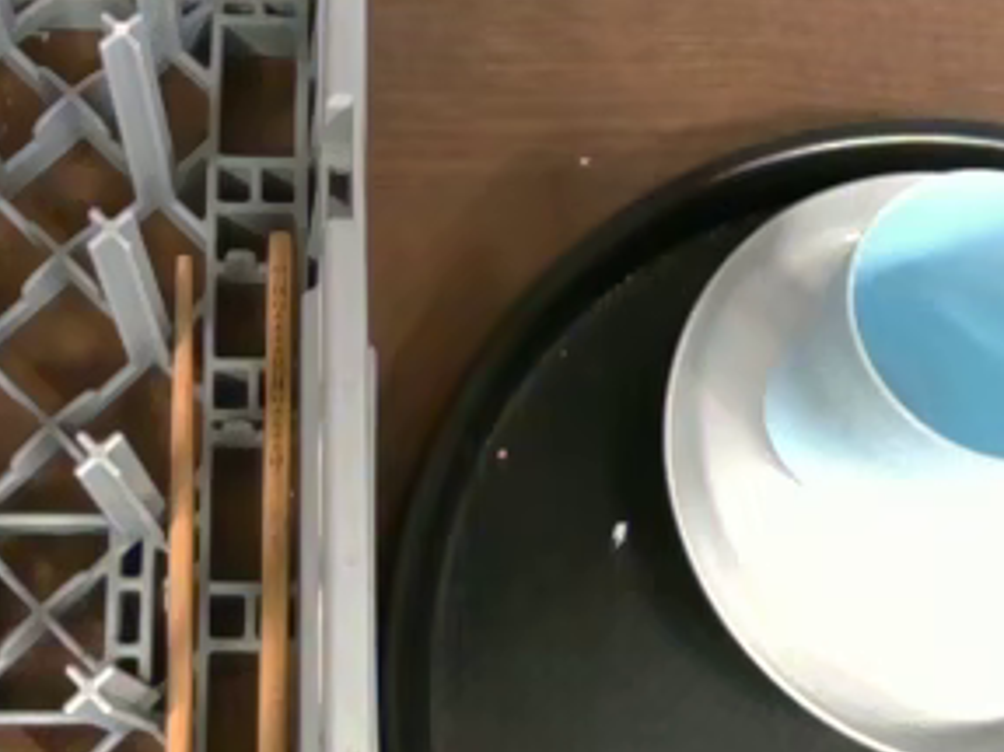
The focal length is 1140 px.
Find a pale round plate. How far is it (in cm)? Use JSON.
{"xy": [998, 627], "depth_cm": 34.4}
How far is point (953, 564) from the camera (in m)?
0.348
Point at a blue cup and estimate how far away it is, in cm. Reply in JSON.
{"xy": [970, 369], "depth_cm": 29.5}
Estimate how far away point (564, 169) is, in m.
0.379
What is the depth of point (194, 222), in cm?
34.6
